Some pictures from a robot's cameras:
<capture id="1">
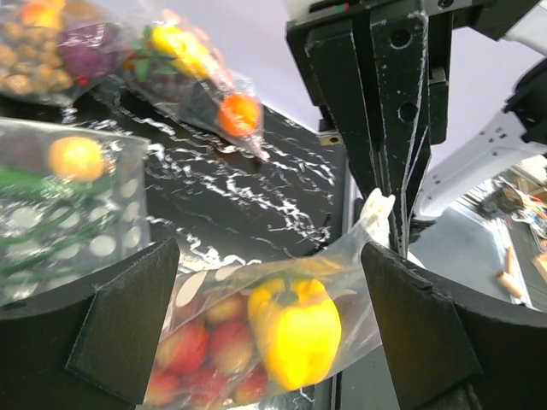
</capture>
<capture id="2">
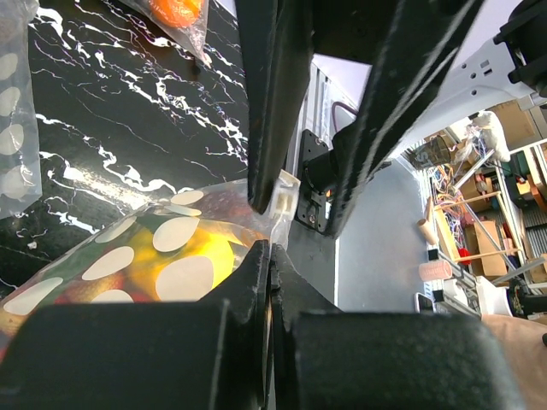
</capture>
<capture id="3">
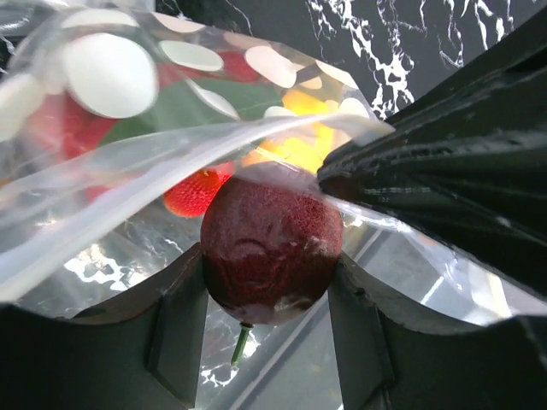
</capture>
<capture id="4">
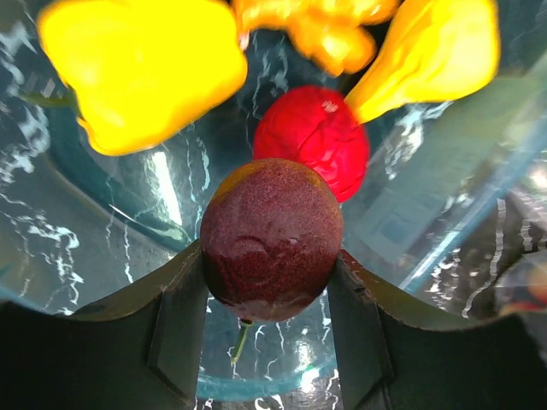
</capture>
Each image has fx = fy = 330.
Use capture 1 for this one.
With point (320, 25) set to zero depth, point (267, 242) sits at sixteen inches.
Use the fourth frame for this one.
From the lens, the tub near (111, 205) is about nine inches away.
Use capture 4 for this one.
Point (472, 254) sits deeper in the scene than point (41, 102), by three inches.
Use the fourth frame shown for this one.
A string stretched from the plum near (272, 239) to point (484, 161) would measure five inches.
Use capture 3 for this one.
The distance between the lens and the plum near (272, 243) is four inches.
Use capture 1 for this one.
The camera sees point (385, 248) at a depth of five inches.
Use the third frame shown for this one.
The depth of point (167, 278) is four inches.
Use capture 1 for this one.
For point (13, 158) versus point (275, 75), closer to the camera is point (13, 158).
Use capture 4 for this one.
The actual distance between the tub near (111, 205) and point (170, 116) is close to four inches.
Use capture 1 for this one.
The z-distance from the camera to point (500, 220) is forty inches.
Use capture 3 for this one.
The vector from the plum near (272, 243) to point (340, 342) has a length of two inches.
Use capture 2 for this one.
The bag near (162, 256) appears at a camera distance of seven inches.
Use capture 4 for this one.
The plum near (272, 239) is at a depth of four inches.
